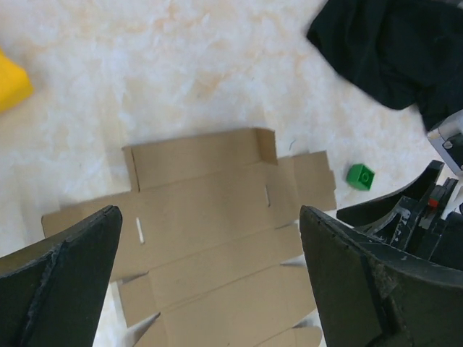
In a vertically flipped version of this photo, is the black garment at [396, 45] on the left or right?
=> right
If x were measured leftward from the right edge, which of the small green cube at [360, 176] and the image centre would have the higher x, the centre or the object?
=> the centre
